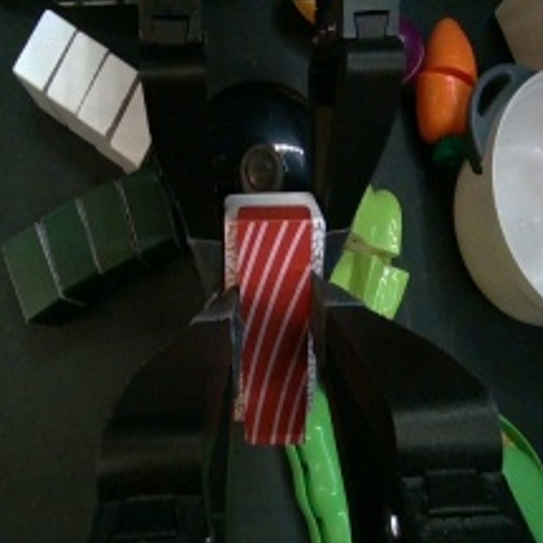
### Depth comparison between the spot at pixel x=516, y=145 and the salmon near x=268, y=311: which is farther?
The spot at pixel x=516, y=145.

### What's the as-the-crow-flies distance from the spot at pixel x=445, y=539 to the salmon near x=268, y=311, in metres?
About 0.074 m.

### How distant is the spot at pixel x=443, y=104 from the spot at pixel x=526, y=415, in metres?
About 0.155 m.

